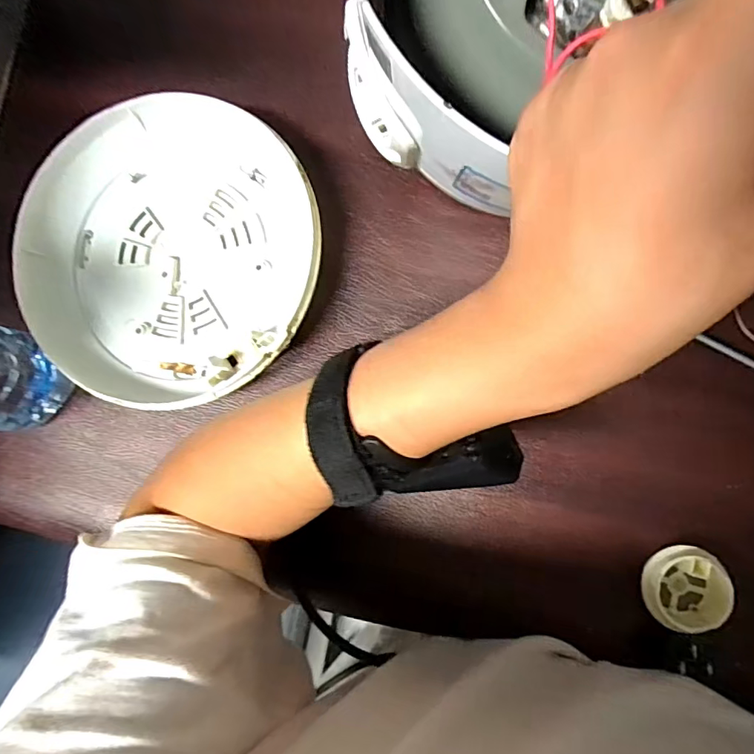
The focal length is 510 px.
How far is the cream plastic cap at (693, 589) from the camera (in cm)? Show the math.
Opposite edges: (640, 588), (734, 588)
Physical size ≈ 5.4 cm
Size in pixels = 734 - 640 = 94 px
Distance from the camera = focal length * physical size / size in pixels = 510 * 5.4 / 94 = 29.3 cm
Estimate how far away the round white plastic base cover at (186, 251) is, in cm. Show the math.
Opposite edges: (166, 91), (166, 411)
Physical size ≈ 21.7 cm
Size in pixels = 411 - 91 = 320 px
Distance from the camera = focal length * physical size / size in pixels = 510 * 21.7 / 320 = 34.6 cm
